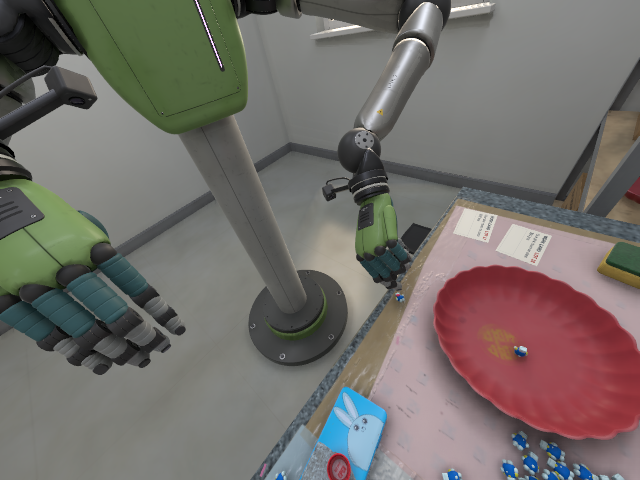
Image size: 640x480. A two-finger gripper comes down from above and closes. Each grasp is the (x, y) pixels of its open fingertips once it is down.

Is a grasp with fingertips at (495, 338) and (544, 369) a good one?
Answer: Yes

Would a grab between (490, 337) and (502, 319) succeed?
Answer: No

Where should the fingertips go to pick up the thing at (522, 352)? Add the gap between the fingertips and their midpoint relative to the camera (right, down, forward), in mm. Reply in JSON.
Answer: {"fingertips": [[512, 363], [525, 342]], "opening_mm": 43, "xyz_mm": [295, 167, 354]}

